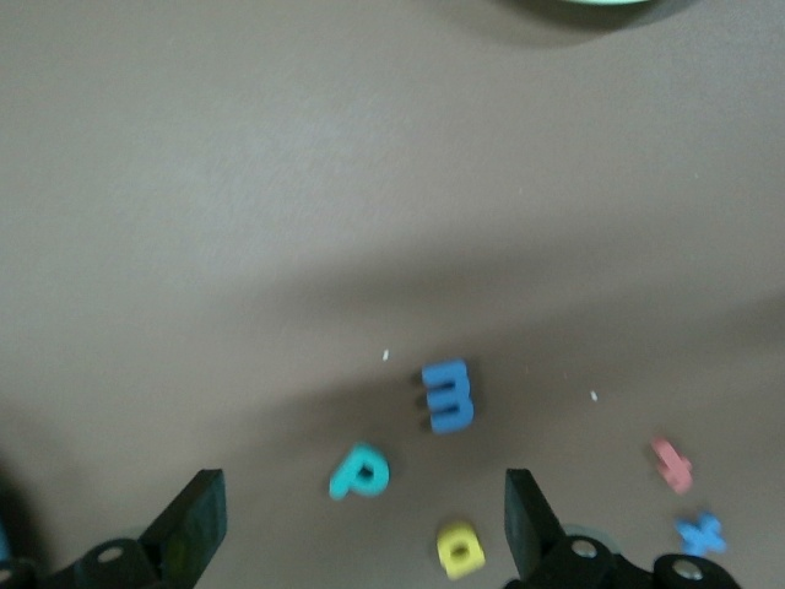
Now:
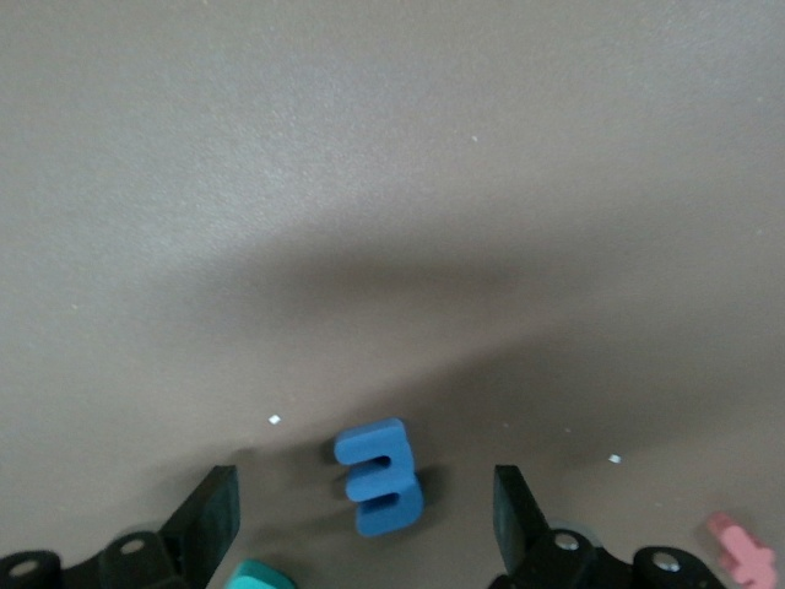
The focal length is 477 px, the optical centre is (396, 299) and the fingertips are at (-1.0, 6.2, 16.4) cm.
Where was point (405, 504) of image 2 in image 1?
[462, 413]
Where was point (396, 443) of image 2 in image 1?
[459, 374]
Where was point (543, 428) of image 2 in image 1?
[550, 373]
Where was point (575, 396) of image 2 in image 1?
[572, 354]
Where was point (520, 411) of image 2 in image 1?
[536, 360]
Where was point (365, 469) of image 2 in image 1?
[438, 390]
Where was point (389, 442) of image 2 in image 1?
[455, 373]
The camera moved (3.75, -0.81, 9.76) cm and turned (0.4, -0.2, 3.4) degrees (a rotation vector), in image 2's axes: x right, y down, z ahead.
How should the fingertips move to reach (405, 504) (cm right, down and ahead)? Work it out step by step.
Same point in image 1: (462, 413)
Lens distortion: small
With the camera's turn undone = (462, 413) rotated by (-0.4, 0.2, -3.4) degrees = (471, 412)
Disparity in y = 412 − 504 = -92 px
Pixels from centre = 412 − 299 = 113 px
Depth = (focal length × move down − pixels from centre × move ahead) ÷ disparity = (477 × (-0.81) − 113 × 9.76) ÷ (-92) = (-386.37 − 1102.88) ÷ (-92) = -1489.25 ÷ (-92) = 16.2 cm
Right of the camera = (x − centre x) × depth ÷ focal length = (405 − 396) × 16.2 ÷ 477 = 0.3 cm
Down from the camera = (y − centre y) × depth ÷ focal length = (504 − 299) × 16.2 ÷ 477 = 7.0 cm
Offset = (right, down, depth) − fingertips = (0.3, 7.0, 16.2) − (-1.0, 6.2, 16.4) = (1.3, 0.8, -0.2) cm
Between the fingers? yes
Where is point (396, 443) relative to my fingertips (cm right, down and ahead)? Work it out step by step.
Same point in image 1: (459, 374)
Lens distortion: small
With the camera's turn undone = (459, 374) rotated by (-0.4, 0.2, -3.4) degrees = (465, 374)
Disparity in x = 465 − 396 = 69 px
Pixels from centre = 465 − 396 = 69 px
Depth = (focal length × move right − pixels from centre × move ahead) ÷ disparity = (477 × 3.75 − 69 × 9.76) ÷ 69 = (1788.75 − 673.44) ÷ 69 = 1115.31 ÷ 69 = 16.2 cm
Right of the camera = (x − centre x) × depth ÷ focal length = (396 − 396) × 16.2 ÷ 477 = 0.0 cm
Down from the camera = (y − centre y) × depth ÷ focal length = (443 − 299) × 16.2 ÷ 477 = 4.9 cm
Offset = (right, down, depth) − fingertips = (0.0, 4.9, 16.2) − (-1.0, 6.2, 16.4) = (1.0, -1.3, -0.2) cm
Between the fingers? maybe
